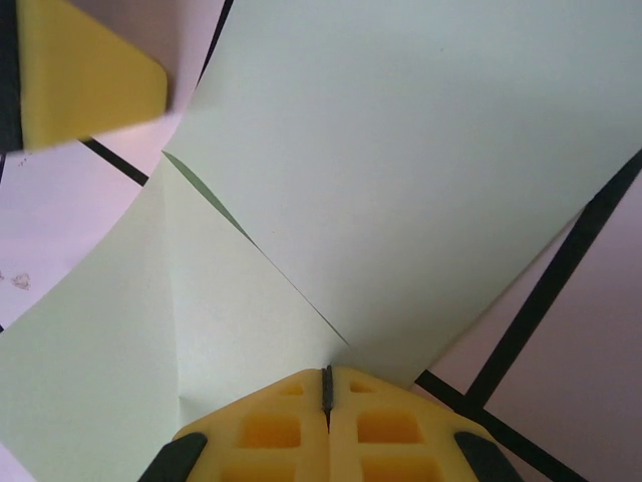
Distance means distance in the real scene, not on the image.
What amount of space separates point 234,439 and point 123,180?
9.9cm

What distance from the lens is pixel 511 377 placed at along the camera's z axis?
0.249 feet

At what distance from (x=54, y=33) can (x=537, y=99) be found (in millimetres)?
99

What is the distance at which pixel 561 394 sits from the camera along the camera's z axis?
7.2 centimetres

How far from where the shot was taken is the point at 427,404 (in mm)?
72

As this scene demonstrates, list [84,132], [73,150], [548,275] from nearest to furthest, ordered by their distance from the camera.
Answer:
[548,275] → [84,132] → [73,150]

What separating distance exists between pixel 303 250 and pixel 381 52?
48 mm

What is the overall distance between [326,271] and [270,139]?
1.44 inches

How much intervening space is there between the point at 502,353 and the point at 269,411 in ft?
0.150

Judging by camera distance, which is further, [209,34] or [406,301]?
[209,34]

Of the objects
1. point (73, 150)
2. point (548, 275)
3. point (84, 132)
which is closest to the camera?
point (548, 275)

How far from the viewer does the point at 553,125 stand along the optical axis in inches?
2.78

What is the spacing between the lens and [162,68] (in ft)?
0.363

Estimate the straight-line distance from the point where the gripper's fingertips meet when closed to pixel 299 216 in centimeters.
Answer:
4.2

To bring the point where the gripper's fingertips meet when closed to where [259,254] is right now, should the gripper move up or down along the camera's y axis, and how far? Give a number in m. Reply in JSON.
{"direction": "up", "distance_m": 0.032}

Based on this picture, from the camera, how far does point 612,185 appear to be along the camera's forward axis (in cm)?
6.7

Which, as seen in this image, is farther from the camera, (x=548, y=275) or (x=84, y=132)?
(x=84, y=132)

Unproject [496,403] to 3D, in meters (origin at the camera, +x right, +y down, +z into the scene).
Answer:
(0.035, 0.031, 0.077)

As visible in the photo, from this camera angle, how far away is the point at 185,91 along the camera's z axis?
4.49 inches

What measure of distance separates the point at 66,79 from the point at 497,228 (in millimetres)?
98

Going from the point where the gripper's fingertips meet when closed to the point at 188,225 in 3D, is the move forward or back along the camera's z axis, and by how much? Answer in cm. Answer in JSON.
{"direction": "forward", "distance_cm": 2.3}

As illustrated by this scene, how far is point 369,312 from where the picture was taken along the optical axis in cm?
9.0

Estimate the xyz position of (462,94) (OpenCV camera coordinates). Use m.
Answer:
(0.028, -0.030, 0.078)

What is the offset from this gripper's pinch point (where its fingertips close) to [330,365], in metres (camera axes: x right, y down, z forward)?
(0.000, -0.006, 0.002)

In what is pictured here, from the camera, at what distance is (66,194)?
0.480 ft

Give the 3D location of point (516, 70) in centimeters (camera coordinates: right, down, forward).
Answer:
(3.6, -3.2, 7.3)

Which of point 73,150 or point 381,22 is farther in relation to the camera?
point 73,150
